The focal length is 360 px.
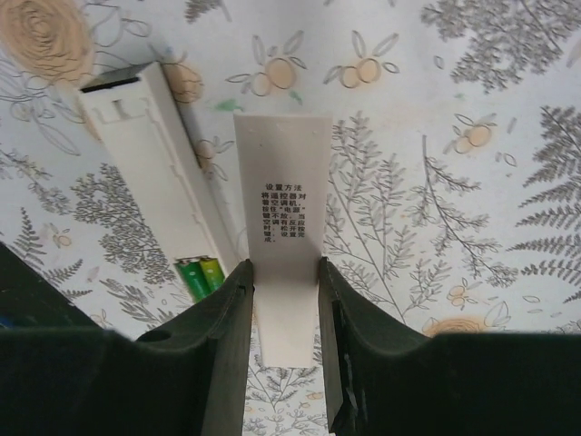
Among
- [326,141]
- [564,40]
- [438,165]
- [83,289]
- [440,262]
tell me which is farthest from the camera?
[83,289]

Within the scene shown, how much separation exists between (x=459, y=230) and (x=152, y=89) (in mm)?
167

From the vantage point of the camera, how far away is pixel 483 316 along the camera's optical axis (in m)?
0.238

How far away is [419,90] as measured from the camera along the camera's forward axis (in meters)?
0.152

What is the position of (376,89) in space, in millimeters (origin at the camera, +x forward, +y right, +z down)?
(152, 37, -57)

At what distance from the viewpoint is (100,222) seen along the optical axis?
0.201 metres

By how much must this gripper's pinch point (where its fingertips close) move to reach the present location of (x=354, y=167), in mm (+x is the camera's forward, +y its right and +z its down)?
(26, 33, -46)

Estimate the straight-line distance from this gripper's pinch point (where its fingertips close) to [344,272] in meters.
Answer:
0.077

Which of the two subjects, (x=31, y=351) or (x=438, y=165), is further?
(x=438, y=165)

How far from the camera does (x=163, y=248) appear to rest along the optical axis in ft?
0.585

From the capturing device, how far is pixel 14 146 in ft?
0.573

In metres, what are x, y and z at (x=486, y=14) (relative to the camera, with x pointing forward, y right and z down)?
(0.134, 0.074, -0.079)

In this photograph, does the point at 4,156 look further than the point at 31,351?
Yes

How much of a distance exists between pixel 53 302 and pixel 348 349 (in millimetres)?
262

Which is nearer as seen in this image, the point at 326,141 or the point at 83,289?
the point at 326,141

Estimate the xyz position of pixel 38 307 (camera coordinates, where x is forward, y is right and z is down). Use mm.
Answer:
(255, -183, 62)

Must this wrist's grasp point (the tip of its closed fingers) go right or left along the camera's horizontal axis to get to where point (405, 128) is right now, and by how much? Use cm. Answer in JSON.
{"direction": "right", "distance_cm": 5.4}

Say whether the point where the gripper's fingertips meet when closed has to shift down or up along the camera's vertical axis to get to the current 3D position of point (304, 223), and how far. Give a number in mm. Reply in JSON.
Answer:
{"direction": "up", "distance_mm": 18}

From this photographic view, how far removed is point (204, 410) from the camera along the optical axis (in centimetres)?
6.2

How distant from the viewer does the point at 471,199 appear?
7.22 inches

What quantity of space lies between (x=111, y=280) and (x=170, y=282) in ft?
0.127

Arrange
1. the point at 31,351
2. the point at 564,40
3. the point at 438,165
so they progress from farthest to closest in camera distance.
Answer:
1. the point at 438,165
2. the point at 564,40
3. the point at 31,351

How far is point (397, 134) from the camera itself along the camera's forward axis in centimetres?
16.4

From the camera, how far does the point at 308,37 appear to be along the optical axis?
0.463 feet

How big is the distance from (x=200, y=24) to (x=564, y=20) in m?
0.140

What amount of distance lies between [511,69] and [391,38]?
0.171 ft

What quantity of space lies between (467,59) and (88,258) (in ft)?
0.750
